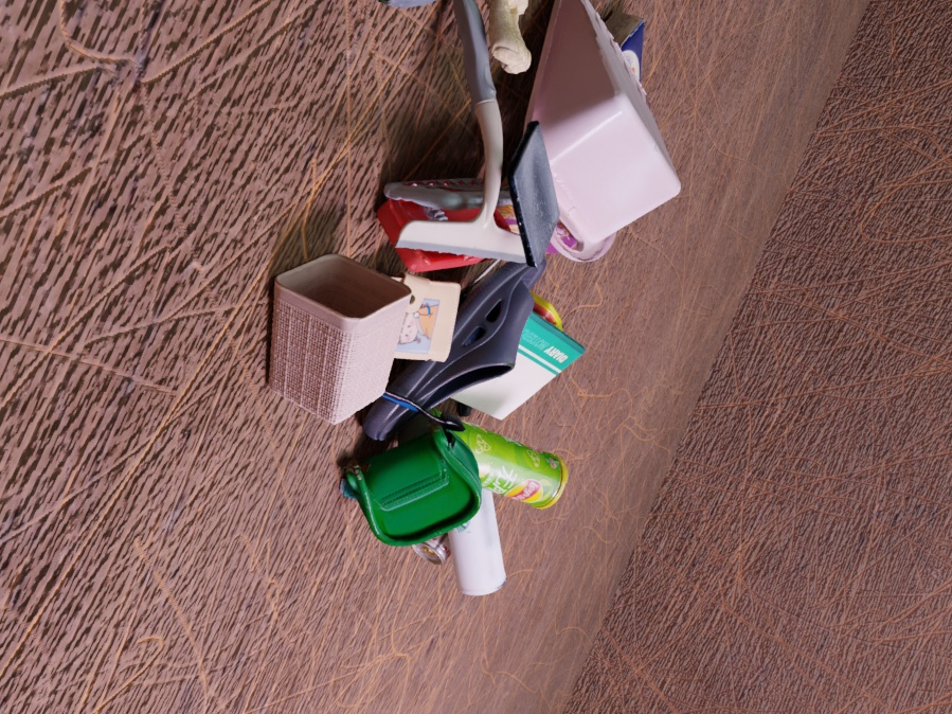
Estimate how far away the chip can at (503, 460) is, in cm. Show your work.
Edge pixels: (453, 434), (568, 477)
Physical size across the view ≈ 14.6 cm
Apparent size = sqrt((568 - 453)^2 + (477 - 434)^2) = 123 px
Focal length ≈ 970 px
Distance = focal length * physical size / apparent size = 970 * 14.6 / 123 = 115.1 cm
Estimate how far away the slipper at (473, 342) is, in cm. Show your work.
Edge pixels: (543, 259), (385, 441)
Physical size across the view ≈ 25.8 cm
Apparent size = sqrt((543 - 385)^2 + (441 - 259)^2) = 241 px
Distance = focal length * physical size / apparent size = 970 * 25.8 / 241 = 103.8 cm
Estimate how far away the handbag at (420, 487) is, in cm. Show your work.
Edge pixels: (363, 515), (477, 462)
Physical size across the view ≈ 13.4 cm
Apparent size = sqrt((477 - 363)^2 + (515 - 462)^2) = 126 px
Distance = focal length * physical size / apparent size = 970 * 13.4 / 126 = 103.2 cm
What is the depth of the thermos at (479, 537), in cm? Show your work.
Edge pixels: (482, 489), (498, 590)
Physical size across the view ≈ 13.0 cm
Apparent size = sqrt((498 - 482)^2 + (590 - 489)^2) = 102 px
Distance = focal length * physical size / apparent size = 970 * 13.0 / 102 = 123.6 cm
